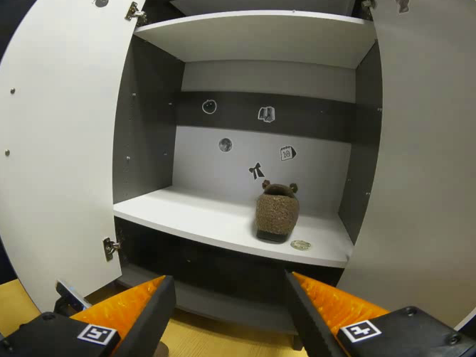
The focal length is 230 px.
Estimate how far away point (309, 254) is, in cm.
32.8
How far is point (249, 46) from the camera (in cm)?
46.2
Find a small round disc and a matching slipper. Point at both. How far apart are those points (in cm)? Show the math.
Small round disc: at (299, 244), depth: about 36.6 cm
Matching slipper: at (277, 214), depth: about 37.1 cm
Offset in the image plane: about 7.5 cm
Depth offset = 37.1 - 36.6 = 0.5 cm
Distance = sqrt(offset in the image plane^2 + depth offset^2) = sqrt(7.5^2 + 0.5^2) = 7.5 cm
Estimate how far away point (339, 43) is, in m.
0.356
